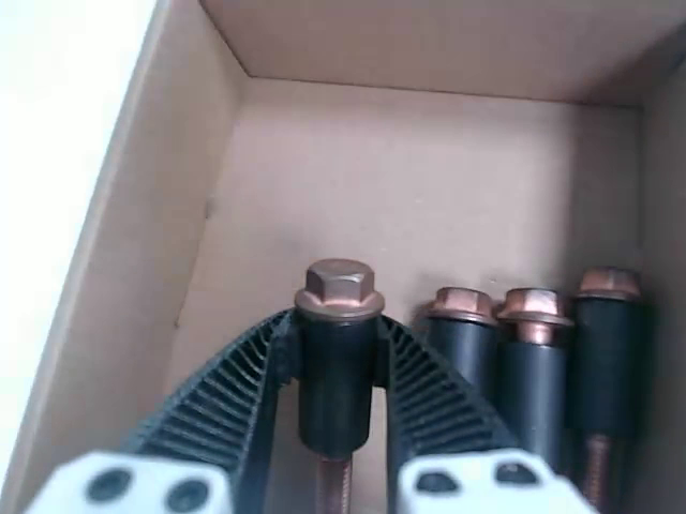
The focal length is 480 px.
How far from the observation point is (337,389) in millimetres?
118

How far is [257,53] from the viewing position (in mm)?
172

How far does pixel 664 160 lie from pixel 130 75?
0.152 m

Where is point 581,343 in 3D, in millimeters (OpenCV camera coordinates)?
(61, 23, 131)

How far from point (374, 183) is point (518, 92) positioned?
0.187 ft

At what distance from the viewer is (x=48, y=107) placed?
0.684 ft

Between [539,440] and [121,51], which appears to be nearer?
[539,440]

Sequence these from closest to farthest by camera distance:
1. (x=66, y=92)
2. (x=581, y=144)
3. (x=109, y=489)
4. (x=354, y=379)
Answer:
(x=109, y=489) → (x=354, y=379) → (x=581, y=144) → (x=66, y=92)

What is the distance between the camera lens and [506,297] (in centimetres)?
13.8

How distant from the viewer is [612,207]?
0.154 m

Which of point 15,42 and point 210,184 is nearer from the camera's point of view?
point 210,184

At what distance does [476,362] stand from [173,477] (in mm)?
85

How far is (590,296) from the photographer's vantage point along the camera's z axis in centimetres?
13.1

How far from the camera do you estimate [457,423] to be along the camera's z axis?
0.091m

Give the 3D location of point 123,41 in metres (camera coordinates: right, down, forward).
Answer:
(-0.100, -0.095, 0.212)

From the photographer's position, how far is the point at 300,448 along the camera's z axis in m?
0.149

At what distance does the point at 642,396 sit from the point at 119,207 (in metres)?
0.147

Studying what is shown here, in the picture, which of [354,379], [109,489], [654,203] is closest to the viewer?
[109,489]

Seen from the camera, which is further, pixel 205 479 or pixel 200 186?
pixel 200 186

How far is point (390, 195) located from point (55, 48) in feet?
0.562

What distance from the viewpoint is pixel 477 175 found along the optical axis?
166mm

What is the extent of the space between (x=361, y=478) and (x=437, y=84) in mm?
131

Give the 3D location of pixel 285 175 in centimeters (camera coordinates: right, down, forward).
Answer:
(-2.5, -3.0, 17.8)
